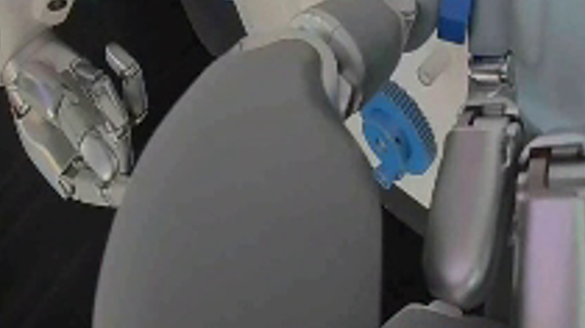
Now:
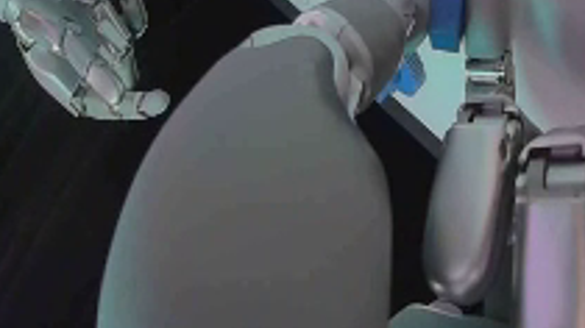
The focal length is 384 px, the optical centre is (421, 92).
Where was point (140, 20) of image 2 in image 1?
[140, 105]
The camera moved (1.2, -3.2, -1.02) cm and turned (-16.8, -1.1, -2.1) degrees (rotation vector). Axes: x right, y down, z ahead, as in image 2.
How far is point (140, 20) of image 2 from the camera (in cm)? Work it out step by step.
In image 1: (140, 105)
Lens distortion: too large to triangulate
Depth: about 28.0 cm
